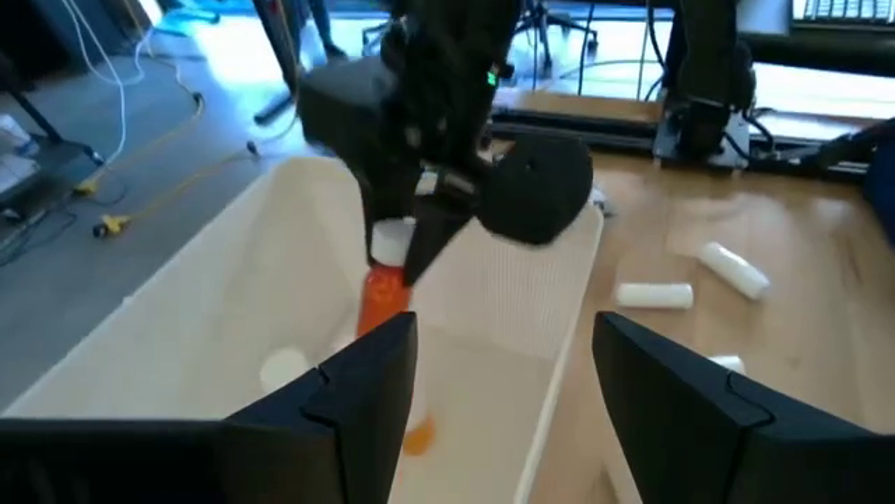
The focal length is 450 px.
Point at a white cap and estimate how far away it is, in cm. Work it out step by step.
Location: (393, 231)
Edges: (383, 263), (396, 218)
Apparent span = √((396 − 383)² + (263 − 218)²) = 47 px
Physical span ≈ 3.1 cm
Depth = focal length × physical span / apparent span = 450 × 3.1 / 47 = 29.7 cm
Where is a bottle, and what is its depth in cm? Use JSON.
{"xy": [386, 293], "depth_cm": 30.4}
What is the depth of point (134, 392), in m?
0.323
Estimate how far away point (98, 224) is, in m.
2.167
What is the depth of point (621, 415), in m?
0.090
